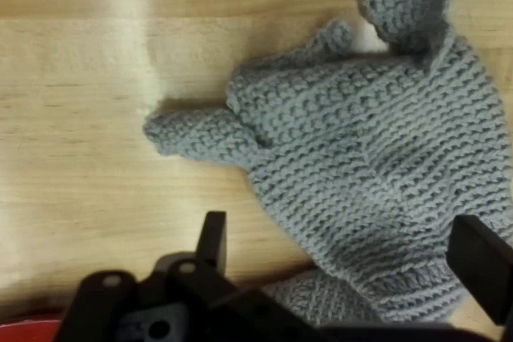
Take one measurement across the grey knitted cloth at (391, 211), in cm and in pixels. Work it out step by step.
Real size ~ 16.9 cm
Opposite edges: (290, 51), (453, 307)
Size in the image = sqrt((453 - 290)**2 + (307 - 51)**2) = 303 px
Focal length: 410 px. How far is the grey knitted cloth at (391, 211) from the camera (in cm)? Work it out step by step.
Depth = focal length * real size / size in the image = 410 * 16.9 / 303 = 22.9 cm
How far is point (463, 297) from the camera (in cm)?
23.7
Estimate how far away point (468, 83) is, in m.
0.216
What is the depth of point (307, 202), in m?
0.239
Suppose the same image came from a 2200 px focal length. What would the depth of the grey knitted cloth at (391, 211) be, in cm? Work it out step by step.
Depth = focal length * real size / size in the image = 2200 * 16.9 / 303 = 122.7 cm
